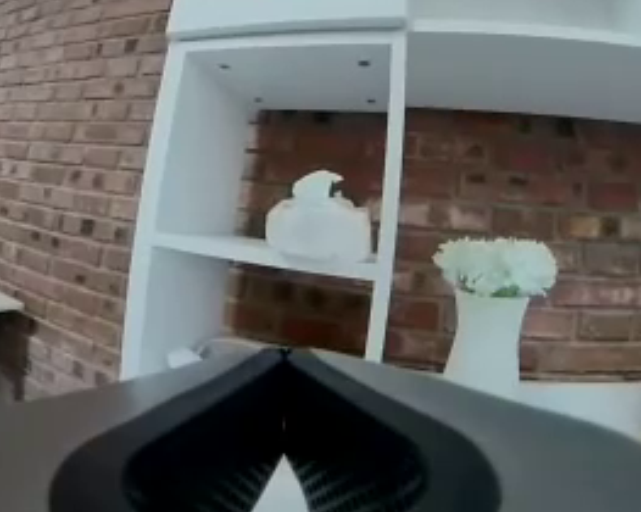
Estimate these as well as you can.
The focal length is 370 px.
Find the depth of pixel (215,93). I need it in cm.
47.9 cm
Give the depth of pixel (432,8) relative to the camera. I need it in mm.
539 mm
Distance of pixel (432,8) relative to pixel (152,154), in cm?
52.9 cm
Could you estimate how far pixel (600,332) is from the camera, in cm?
60.0 cm
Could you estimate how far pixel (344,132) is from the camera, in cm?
66.1 cm
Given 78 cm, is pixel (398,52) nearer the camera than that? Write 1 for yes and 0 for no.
1
